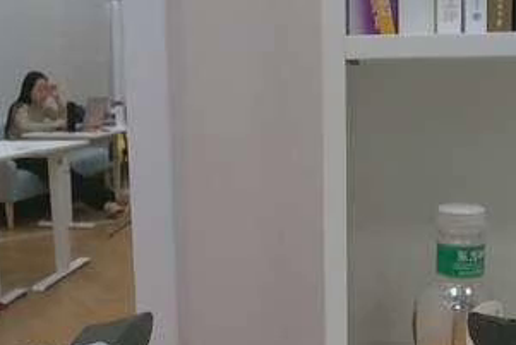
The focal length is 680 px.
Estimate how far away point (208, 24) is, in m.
0.784
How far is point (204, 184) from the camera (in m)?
0.812
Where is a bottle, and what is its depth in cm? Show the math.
Location: (443, 306)
Edges: (427, 289), (483, 301)
Apparent size = √((483 − 427)² + (301 − 289)²) = 57 px
Physical size ≈ 4.6 cm
Distance from the camera = focal length × physical size / apparent size = 680 × 4.6 / 57 = 54.9 cm
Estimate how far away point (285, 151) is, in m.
0.792
